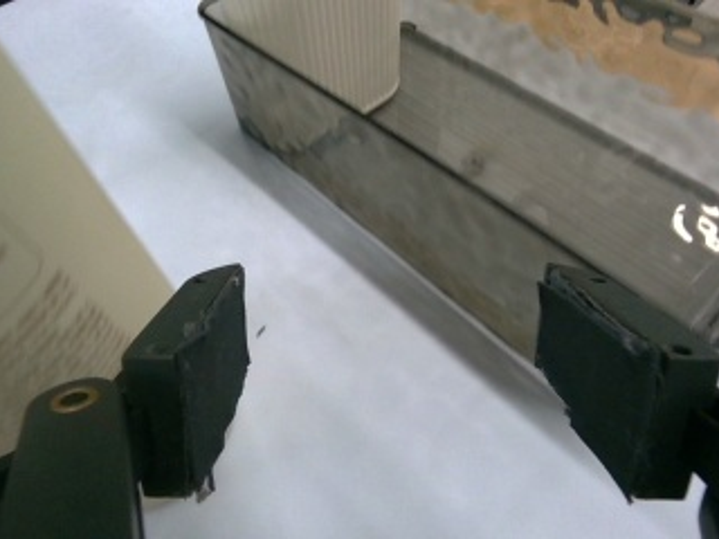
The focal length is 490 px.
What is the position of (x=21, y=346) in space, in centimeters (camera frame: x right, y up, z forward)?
(-6.4, -1.5, 9.0)

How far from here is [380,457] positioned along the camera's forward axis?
7.66 inches

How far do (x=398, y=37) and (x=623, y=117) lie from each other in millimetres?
132

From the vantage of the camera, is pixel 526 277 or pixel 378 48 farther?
pixel 378 48

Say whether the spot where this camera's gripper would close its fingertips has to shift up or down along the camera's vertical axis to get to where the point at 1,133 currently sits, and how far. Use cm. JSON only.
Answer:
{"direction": "up", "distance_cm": 2.8}

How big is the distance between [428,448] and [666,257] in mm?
149

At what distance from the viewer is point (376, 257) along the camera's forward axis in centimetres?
24.5

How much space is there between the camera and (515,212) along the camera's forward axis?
0.158m

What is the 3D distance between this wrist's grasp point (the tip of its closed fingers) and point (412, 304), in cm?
12.0

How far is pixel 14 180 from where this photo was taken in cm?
7.9

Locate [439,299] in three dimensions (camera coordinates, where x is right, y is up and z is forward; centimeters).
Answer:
(3.7, -1.4, 23.1)

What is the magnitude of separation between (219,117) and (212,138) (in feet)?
0.060

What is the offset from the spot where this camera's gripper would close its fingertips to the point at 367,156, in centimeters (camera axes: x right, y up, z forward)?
(-0.3, 5.3, 9.0)

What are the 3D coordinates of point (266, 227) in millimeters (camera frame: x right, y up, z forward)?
(-49, 22, 258)

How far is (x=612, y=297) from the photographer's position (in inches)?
3.32

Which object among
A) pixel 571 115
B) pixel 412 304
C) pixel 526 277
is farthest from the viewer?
pixel 571 115

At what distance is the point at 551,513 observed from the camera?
182 mm

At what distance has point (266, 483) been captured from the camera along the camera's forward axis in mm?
191

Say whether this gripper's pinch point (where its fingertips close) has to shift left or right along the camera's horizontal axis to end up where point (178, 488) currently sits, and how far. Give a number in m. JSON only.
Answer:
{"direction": "left", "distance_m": 0.033}

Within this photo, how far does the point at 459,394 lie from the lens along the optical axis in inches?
8.15

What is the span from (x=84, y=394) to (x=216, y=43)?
222 millimetres

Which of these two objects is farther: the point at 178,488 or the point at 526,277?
the point at 526,277

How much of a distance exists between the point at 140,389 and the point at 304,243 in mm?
187

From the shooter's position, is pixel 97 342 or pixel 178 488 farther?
pixel 97 342

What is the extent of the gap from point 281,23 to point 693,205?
22.3 centimetres

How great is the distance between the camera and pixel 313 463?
0.194 metres

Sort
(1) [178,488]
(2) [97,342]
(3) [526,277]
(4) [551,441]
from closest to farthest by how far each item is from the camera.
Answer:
(1) [178,488] < (2) [97,342] < (3) [526,277] < (4) [551,441]
